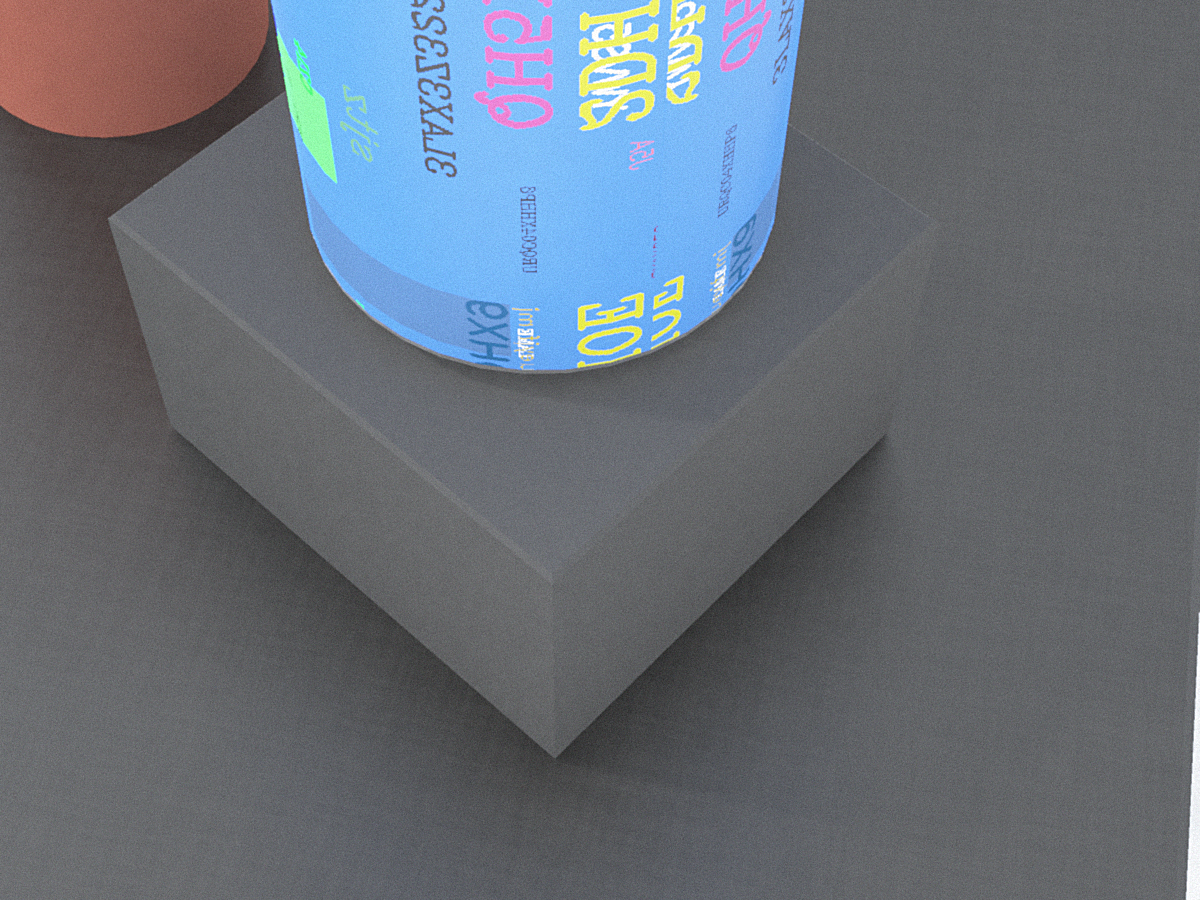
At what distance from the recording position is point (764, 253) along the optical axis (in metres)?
0.27

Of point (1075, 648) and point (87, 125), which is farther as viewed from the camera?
point (87, 125)

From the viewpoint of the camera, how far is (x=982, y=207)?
34.9 cm

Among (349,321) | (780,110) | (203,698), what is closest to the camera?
(780,110)

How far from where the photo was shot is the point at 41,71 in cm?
33.9

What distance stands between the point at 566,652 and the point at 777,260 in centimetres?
6.2

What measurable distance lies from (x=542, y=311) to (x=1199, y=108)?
0.572ft

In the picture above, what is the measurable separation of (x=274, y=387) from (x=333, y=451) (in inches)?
0.48

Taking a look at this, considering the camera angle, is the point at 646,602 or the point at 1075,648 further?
the point at 1075,648

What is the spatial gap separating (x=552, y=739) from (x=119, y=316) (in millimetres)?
111

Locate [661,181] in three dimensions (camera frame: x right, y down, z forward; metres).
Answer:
(0.007, -0.032, 0.229)

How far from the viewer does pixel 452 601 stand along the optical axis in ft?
0.90

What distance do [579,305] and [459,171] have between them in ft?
0.09

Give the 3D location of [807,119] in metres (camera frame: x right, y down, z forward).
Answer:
(0.038, -0.061, 0.360)

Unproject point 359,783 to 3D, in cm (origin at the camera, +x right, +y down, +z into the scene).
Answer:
(-3.5, 4.9, 28.7)

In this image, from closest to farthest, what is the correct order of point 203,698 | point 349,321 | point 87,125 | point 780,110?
1. point 780,110
2. point 349,321
3. point 203,698
4. point 87,125

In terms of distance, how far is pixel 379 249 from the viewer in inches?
9.64

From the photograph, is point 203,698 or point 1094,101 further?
point 1094,101

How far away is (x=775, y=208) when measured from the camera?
26.7 centimetres

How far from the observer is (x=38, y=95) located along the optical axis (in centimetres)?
34.6

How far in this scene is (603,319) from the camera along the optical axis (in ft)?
0.81

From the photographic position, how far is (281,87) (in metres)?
0.36

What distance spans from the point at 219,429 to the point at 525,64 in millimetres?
114
